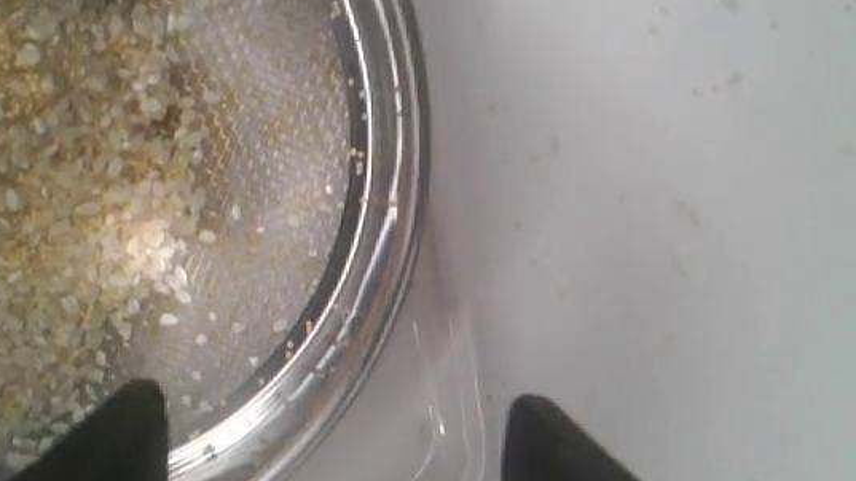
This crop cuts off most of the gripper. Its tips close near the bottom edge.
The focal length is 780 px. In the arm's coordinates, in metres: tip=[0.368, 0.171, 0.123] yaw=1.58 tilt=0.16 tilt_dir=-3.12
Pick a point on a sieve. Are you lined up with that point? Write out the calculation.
Sieve: at (294, 15)
Going straight down, the gripper lands at: (337, 312)
Error right in the image ≈ -0.013 m
Error up in the image ≈ 0.081 m
Image right, in the arm's axes = (cos(yaw), sin(yaw)) = (cos(1.58), sin(1.58)) = (-0.009, 1.000)
Image up, in the arm's axes = (-sin(yaw), cos(yaw)) = (-1.000, -0.009)
Move = error right · image right + error up · image up = -0.013 · (-0.009, 1.000) + 0.081 · (-1.000, -0.009) = (-0.081, -0.014) m
New position = tip + move = (0.368, 0.171) + (-0.081, -0.014) = (0.287, 0.157) m
Length of the move = √((-0.081)² + (-0.014)²) = 0.082 m
Lined up (within 0.02 m)? 0.082 ≥ 0.02, so no
